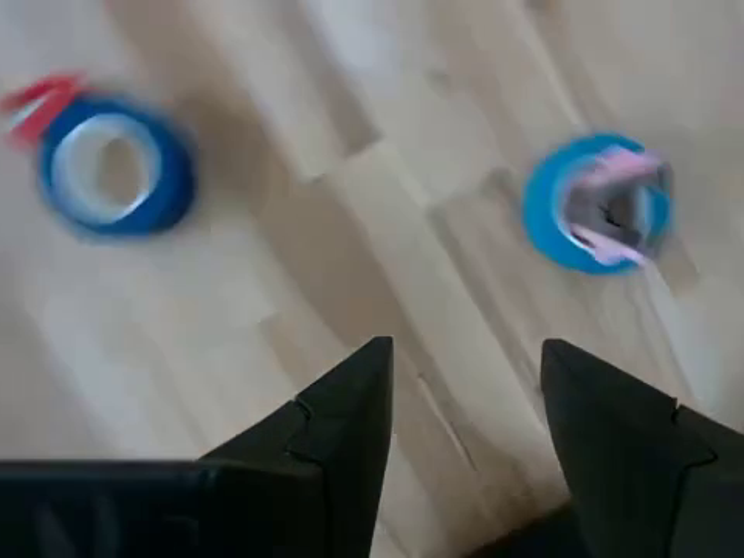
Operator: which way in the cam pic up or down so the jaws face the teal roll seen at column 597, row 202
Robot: Direction: up.
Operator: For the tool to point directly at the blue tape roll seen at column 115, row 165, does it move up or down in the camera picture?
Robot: Direction: up.
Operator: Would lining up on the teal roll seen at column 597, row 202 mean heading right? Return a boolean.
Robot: True
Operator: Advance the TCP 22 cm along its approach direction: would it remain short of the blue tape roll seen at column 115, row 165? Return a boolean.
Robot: False
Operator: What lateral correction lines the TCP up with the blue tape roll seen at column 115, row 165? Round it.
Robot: 16 cm to the left, more or less.
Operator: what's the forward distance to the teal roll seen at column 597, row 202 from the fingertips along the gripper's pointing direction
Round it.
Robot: Close to 13 cm.
